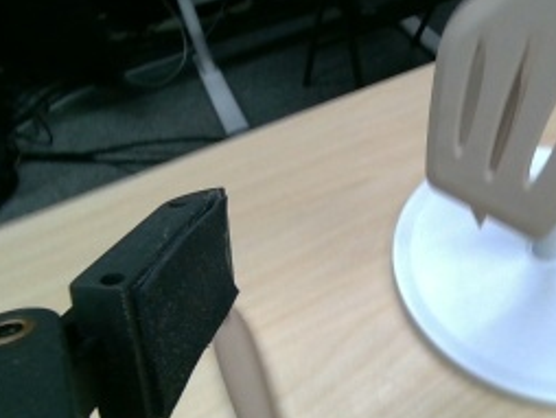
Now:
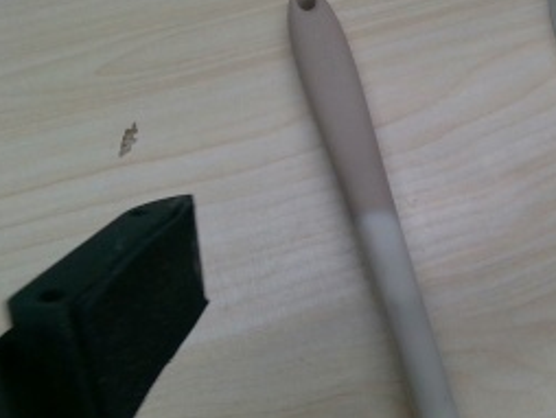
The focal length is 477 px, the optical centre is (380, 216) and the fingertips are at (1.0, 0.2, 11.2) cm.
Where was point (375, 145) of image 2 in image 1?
[276, 417]
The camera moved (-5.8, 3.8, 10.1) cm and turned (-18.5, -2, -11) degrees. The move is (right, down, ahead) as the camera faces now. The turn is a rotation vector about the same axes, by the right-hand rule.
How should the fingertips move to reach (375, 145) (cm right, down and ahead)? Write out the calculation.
In image 1: (276, 417)
Lens distortion: small
With the camera's turn undone = (276, 417) rotated by (18.5, 2, 11) degrees = (281, 233)
Parallax in x = 281 - 375 = -94 px
Pixels from centre = 281 - 380 = -99 px
Depth = (focal length × move right - pixels from centre × move ahead) / parallax = (477 × (-5.8) - (-99) × 10.1) / (-94) = (-2766.6 - (-999.9)) / (-94) = -1766.7 / (-94) = 18.8 cm
Right of the camera = (x - centre x) × depth / focal length = (375 - 380) × 18.8 / 477 = -0.2 cm
Down from the camera = (y - centre y) × depth / focal length = (145 - 216) × 18.8 / 477 = -2.8 cm
From the fingertips = (right, down, depth) - fingertips = (-0.2, -2.8, 18.8) - (1.0, 0.2, 11.2) = (-1.2, -3.0, 7.6) cm
Between the fingers? no
